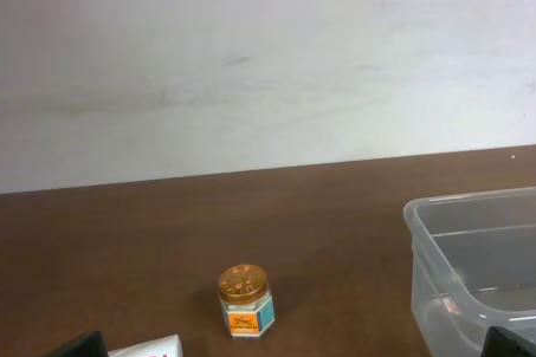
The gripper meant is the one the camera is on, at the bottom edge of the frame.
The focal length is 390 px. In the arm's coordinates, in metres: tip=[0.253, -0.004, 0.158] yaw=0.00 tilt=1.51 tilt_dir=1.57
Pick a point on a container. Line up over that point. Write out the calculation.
Container: at (243, 281)
Where the gripper would land: below the image
Error right in the image ≈ -0.050 m
Error up in the image ≈ 0.172 m
Image right, in the arm's axes = (cos(yaw), sin(yaw)) = (cos(0.00), sin(0.00)) = (1.000, 0.000)
Image up, in the arm's axes = (-sin(yaw), cos(yaw)) = (0.000, 1.000)
Move = error right * image right + error up * image up = -0.050 * (1.000, 0.000) + 0.172 * (0.000, 1.000) = (-0.050, 0.172) m
Goal = tip + move = (0.253, -0.004) + (-0.050, 0.172) = (0.203, 0.168) m
Length of the move = sqrt((-0.050)^2 + 0.172^2) = 0.179 m
Lined up to begin with (within 0.02 m)? 0.179 >= 0.02, so no
